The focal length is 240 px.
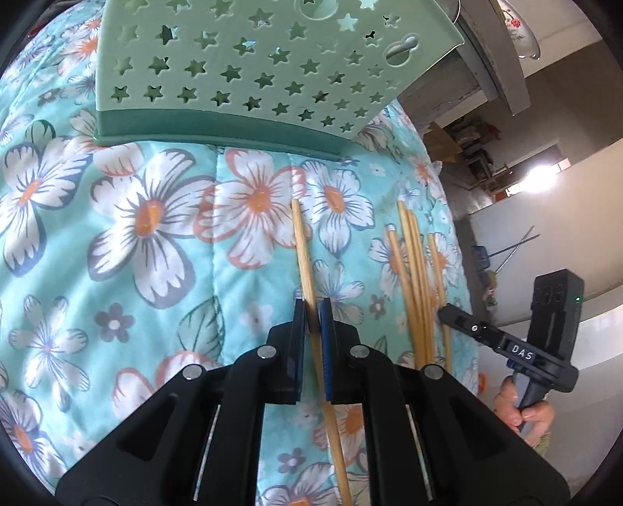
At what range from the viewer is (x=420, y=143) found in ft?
1.048

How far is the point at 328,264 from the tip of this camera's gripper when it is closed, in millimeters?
30

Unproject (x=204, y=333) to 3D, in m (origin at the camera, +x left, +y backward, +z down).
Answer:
(0.049, -0.095, 0.039)

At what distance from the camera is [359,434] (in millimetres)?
121

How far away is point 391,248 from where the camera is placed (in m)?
0.184

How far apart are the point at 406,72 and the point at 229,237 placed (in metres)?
0.146

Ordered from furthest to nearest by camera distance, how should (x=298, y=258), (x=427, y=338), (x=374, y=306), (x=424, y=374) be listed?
(x=427, y=338), (x=374, y=306), (x=298, y=258), (x=424, y=374)

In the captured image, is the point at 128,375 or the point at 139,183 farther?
the point at 139,183

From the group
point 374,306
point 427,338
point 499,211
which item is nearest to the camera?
point 374,306

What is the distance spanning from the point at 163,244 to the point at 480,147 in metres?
4.637

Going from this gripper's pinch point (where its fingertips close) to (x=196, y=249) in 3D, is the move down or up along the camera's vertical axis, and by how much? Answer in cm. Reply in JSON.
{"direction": "up", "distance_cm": 3.4}

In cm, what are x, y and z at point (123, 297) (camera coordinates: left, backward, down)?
(8.3, -7.8, 2.2)

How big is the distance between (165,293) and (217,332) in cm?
3.0

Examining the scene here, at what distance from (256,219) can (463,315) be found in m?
0.202

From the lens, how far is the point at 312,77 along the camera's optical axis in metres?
0.107

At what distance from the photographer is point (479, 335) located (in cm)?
17.0

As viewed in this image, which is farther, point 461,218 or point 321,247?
point 461,218

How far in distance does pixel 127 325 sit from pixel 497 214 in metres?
2.766

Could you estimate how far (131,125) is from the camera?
0.283ft

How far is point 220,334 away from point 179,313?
0.070 feet

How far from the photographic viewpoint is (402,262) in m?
0.185

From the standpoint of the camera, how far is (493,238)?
1.956m

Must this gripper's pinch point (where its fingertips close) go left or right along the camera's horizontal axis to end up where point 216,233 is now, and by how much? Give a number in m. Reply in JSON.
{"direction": "left", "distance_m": 0.047}

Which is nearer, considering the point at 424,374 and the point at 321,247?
the point at 424,374

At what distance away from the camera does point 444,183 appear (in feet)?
6.704

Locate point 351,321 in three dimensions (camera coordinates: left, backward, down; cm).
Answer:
(-2.4, -14.3, 4.6)

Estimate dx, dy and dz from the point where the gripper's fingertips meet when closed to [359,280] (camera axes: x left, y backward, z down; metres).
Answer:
(-0.031, -0.024, -0.013)
